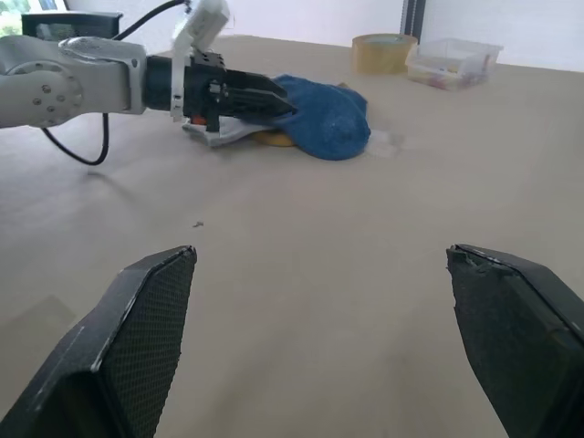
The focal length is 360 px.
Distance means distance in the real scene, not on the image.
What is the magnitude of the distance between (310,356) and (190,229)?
15.0 cm

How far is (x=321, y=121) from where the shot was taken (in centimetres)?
38.3

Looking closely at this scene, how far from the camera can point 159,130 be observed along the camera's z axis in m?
0.452

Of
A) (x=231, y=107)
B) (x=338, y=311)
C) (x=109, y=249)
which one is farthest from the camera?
(x=231, y=107)

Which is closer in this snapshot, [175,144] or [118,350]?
[118,350]

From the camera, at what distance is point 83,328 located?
0.062 metres

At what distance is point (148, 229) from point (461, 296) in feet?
0.815

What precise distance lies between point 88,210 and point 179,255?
267 mm

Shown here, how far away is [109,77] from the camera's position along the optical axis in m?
0.311

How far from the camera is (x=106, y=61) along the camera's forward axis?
0.311 m

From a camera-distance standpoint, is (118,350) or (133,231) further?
(133,231)

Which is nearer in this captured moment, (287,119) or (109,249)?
(109,249)

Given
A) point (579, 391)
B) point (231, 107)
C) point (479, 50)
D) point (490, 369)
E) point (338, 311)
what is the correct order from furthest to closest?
1. point (479, 50)
2. point (231, 107)
3. point (338, 311)
4. point (490, 369)
5. point (579, 391)

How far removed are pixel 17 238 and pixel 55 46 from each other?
6.48 inches

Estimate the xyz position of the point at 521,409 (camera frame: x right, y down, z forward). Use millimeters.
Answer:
(45, 36, 67)

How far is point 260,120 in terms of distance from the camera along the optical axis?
385 mm

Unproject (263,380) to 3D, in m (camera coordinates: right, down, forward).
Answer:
(-0.010, 0.074, 0.164)

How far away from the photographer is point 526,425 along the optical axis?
0.066 metres

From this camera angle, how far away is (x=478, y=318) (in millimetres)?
82

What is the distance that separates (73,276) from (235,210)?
0.419ft

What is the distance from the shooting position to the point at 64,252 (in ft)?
0.884

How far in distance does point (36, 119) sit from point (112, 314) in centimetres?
30.2

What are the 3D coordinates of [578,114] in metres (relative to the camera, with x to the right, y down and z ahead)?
(0.358, -0.127, 0.431)
